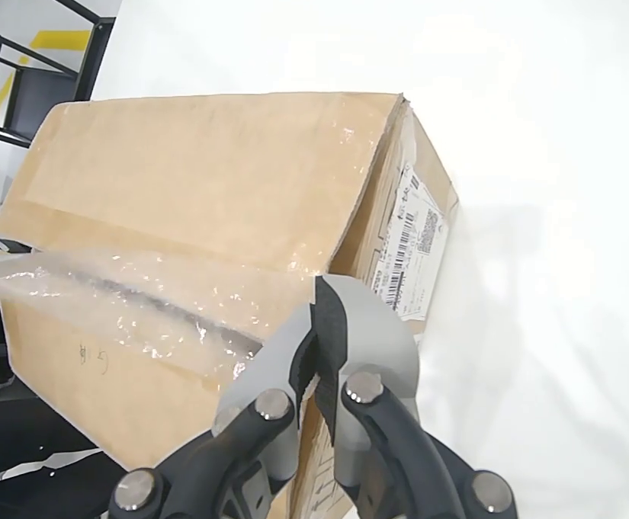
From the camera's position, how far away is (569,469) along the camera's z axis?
236 millimetres

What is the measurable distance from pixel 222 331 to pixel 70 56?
2.128 meters

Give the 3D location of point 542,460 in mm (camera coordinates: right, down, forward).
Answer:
(163, 146, 245)

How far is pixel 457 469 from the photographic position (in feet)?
0.228

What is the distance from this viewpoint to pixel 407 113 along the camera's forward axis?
0.519 ft

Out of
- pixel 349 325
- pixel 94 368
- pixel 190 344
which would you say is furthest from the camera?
pixel 94 368

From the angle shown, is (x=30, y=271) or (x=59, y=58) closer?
(x=30, y=271)

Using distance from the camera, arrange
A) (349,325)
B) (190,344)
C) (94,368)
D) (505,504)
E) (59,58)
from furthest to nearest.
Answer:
1. (59,58)
2. (94,368)
3. (190,344)
4. (349,325)
5. (505,504)

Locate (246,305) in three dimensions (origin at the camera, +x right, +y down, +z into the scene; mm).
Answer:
(-30, 22, 161)

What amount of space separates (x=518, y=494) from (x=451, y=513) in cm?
26.4

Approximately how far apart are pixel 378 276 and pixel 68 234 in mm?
199

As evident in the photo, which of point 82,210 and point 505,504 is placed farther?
point 82,210

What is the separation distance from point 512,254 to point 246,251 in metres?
0.205

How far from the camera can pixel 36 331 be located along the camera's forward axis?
0.913ft

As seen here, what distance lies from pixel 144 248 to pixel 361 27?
29.0cm

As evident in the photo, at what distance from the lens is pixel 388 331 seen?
0.305 ft

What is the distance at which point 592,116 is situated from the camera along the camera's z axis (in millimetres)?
250

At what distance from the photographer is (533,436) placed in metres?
0.249

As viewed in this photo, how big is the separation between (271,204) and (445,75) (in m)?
0.227

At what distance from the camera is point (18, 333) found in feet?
0.970

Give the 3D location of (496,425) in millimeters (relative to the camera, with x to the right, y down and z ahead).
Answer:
(136, 126, 261)

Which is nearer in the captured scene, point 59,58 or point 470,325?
point 470,325

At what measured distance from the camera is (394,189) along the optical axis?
0.166 meters
